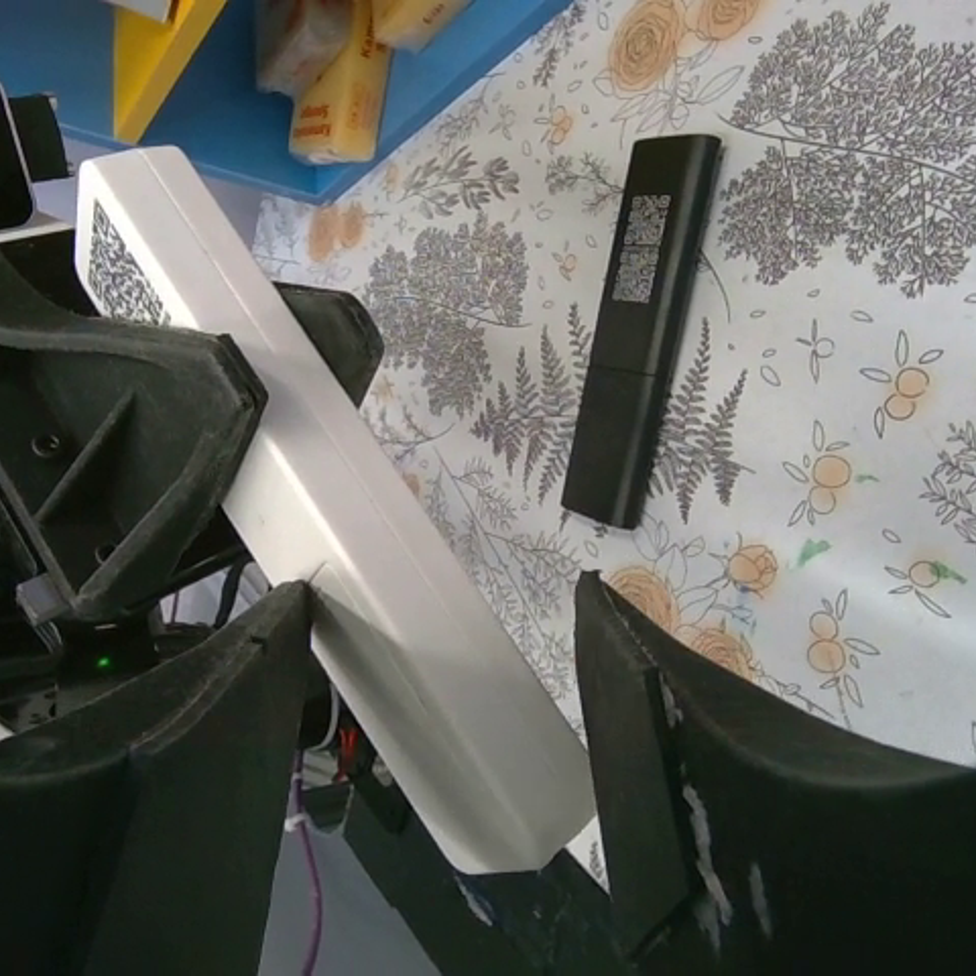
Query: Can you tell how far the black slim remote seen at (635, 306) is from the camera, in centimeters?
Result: Maybe 31.3 cm.
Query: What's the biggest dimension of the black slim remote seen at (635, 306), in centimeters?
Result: 15.1 cm end to end.
